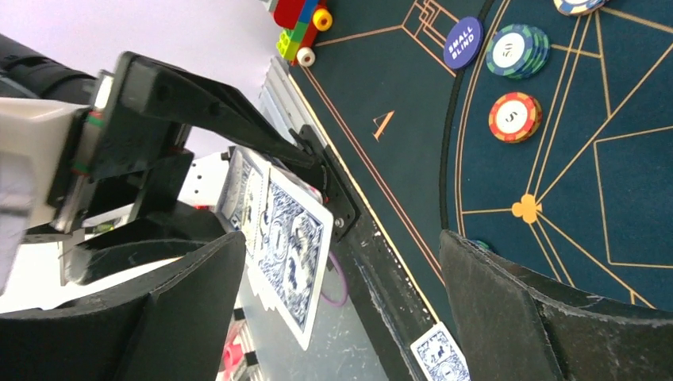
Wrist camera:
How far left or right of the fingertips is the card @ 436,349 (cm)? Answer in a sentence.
With respect to the gripper tips, the lateral displacement of the card @ 436,349 is 10.3 cm right.
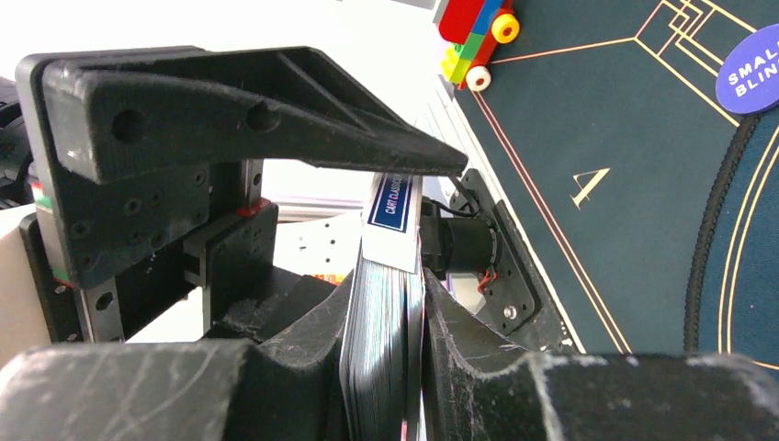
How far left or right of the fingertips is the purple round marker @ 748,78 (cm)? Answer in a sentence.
With respect to the gripper tips, the lateral displacement of the purple round marker @ 748,78 is 20.2 cm right.
